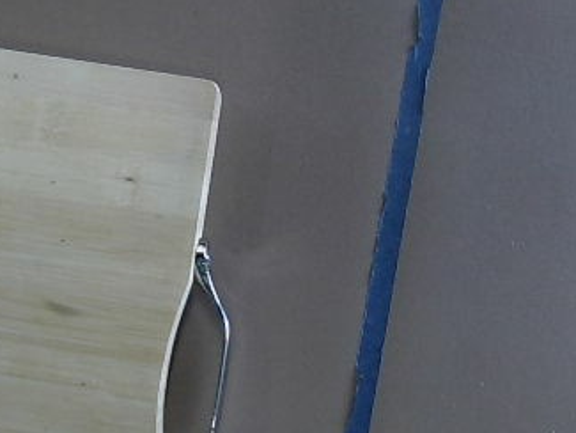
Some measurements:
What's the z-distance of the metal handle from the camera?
0.338 metres
